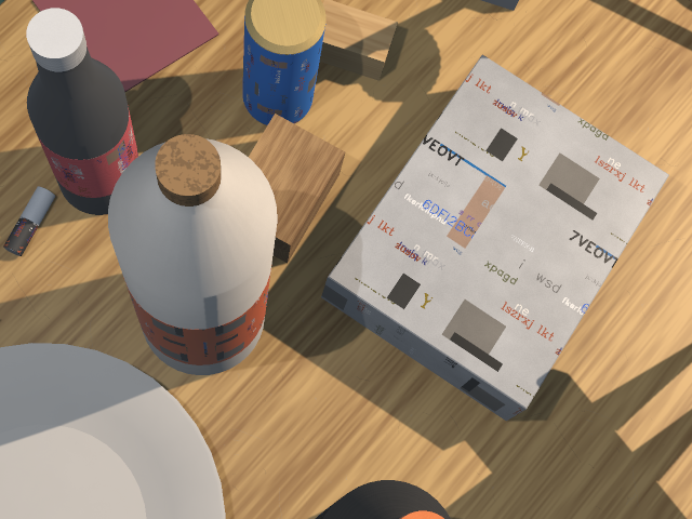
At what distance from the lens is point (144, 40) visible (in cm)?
88.2

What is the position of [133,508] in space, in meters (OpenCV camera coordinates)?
(-0.144, 0.168, 0.789)

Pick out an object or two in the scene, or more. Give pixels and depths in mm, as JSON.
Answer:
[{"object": "battery", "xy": [29, 221], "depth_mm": 824}, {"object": "block", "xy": [295, 177], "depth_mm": 817}, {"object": "can", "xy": [281, 57], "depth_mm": 756}, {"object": "bottle", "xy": [196, 250], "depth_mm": 573}]

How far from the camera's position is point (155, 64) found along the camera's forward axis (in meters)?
0.88

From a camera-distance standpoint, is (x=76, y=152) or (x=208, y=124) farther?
(x=208, y=124)

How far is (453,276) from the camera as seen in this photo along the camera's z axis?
31.29 inches

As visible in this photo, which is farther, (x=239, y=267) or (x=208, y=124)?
(x=208, y=124)

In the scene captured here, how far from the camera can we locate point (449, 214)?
80.6 cm

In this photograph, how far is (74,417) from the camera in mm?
799

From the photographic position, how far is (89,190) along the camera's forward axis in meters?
0.79

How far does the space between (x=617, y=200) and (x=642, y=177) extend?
0.03 metres

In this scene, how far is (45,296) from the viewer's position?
0.82 meters

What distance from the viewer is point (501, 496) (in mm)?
818

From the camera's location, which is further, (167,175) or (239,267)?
(239,267)

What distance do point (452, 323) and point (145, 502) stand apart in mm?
240

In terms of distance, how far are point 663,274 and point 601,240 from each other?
90 mm

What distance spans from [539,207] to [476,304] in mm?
85

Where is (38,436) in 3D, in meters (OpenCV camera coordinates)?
(-0.210, 0.120, 0.795)
